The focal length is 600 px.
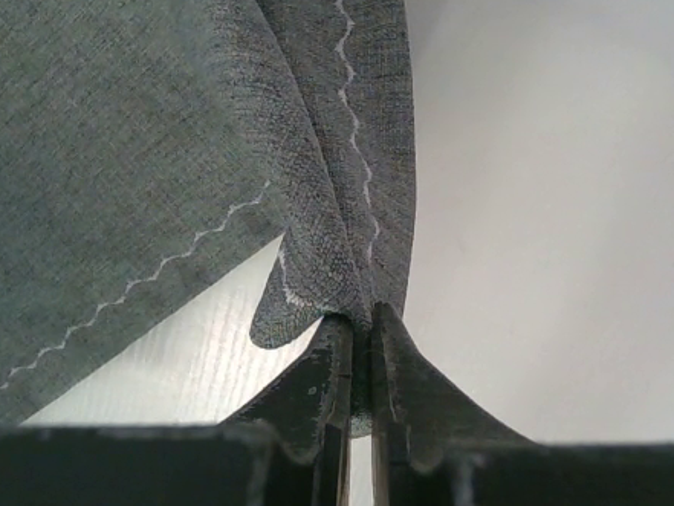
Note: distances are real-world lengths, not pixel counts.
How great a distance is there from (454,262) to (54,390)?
221 mm

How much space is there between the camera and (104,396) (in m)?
0.324

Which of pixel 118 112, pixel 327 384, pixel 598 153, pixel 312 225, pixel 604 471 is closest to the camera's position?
pixel 604 471

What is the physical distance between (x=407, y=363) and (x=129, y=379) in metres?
0.252

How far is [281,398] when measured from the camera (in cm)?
8.8

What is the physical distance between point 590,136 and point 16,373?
309 millimetres

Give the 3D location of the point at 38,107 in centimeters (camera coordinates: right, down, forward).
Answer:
(-13.7, -6.7, 27.9)

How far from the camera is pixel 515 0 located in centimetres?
23.7

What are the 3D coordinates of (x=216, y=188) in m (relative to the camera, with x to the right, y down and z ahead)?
(-0.055, -0.030, 0.277)

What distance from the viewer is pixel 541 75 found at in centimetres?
24.5

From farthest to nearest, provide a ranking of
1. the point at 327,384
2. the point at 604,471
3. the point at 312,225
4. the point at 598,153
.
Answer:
the point at 598,153 → the point at 312,225 → the point at 327,384 → the point at 604,471

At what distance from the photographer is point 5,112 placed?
0.282 m

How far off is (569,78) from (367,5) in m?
0.091

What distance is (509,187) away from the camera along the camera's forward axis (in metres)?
0.262

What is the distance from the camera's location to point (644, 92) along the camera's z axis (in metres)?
0.242

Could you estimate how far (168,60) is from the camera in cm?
26.3

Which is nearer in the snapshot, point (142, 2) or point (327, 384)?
point (327, 384)

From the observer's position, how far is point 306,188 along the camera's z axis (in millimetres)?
159

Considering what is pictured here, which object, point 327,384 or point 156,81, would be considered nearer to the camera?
point 327,384

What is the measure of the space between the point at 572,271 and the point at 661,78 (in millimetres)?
91

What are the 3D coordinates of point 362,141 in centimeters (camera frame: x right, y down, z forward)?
(0.9, -3.7, 19.9)

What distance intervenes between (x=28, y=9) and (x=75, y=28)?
22mm
